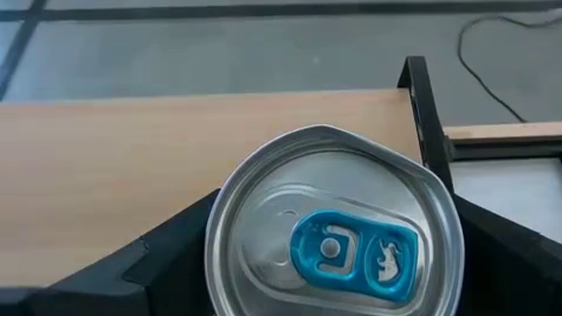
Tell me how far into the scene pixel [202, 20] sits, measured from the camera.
5.2 ft
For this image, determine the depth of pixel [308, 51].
4.9 ft
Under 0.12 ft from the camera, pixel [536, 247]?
No
